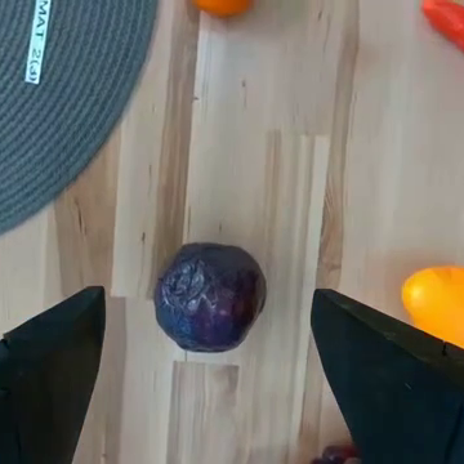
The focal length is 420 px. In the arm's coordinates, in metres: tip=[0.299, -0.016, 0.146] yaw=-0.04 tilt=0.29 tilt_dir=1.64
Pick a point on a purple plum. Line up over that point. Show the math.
Purple plum: at (210, 295)
Spot straight below the gripper: (206, 258)
Error right in the picture ≈ 0.003 m
Error up in the picture ≈ -0.019 m
Picture right, in the arm's axes = (cos(yaw), sin(yaw)) = (cos(-0.04), sin(-0.04)) = (0.999, -0.040)
Picture up, in the arm's axes = (-sin(yaw), cos(yaw)) = (0.040, 0.999)
Move = error right × picture right + error up × picture up = 0.003 × (0.999, -0.040) + (-0.019) × (0.040, 0.999) = (0.002, -0.019) m
New position = tip + move = (0.299, -0.016) + (0.002, -0.019) = (0.301, -0.035) m
Distance to move = √(0.002² + (-0.019)²) = 0.019 m
Lined up before moving (within 0.02 m)? 0.019 < 0.02, so yes
